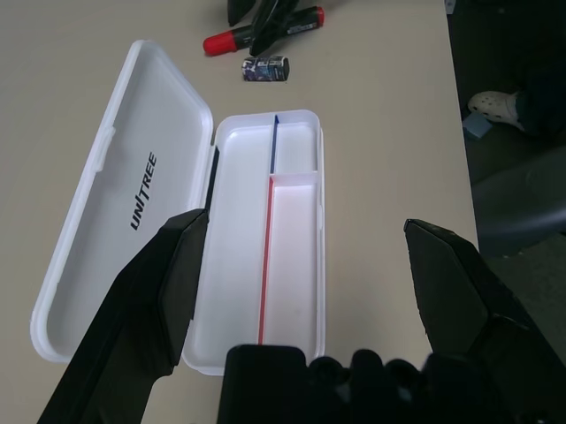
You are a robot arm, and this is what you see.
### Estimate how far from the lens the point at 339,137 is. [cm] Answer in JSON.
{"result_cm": 28.1}

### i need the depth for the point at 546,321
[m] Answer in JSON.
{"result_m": 0.791}

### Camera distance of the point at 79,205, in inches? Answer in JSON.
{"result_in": 6.7}

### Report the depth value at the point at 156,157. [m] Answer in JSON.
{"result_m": 0.230}

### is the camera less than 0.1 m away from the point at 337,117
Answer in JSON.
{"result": false}

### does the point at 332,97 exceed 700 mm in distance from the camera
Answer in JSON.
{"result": false}

